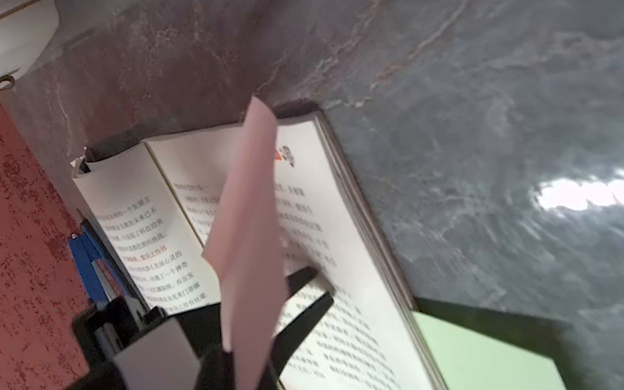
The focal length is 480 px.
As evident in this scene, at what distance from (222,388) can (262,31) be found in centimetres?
12.8

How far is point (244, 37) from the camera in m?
0.19

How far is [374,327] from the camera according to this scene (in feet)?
0.80

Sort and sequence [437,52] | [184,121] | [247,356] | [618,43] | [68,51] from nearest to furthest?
[247,356]
[618,43]
[437,52]
[184,121]
[68,51]

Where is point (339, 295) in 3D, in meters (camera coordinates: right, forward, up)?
(0.011, 0.253, -0.044)

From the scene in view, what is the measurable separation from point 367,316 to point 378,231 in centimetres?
5.0

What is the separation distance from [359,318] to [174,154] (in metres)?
0.14

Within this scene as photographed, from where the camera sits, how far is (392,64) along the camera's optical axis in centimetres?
15.1

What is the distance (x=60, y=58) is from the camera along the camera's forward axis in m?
0.35

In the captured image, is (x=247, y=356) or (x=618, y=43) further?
(x=618, y=43)

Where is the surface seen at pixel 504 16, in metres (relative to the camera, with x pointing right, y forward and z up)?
(0.046, 0.121, 0.041)

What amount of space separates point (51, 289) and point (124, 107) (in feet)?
1.77

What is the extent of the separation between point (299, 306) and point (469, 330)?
4.07 inches

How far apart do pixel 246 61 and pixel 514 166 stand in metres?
0.11

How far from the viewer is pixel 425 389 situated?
244mm

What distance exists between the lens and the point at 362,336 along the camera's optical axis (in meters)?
0.26

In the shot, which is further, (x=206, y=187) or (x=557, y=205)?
(x=206, y=187)

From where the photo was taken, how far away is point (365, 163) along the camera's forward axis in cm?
18.8

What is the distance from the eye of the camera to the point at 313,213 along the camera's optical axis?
8.81 inches

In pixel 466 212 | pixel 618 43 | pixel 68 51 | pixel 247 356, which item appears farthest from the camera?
pixel 68 51

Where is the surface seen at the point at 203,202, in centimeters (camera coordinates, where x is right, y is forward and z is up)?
(-7.0, 30.5, -0.4)

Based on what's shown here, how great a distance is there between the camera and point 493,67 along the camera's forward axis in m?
0.13
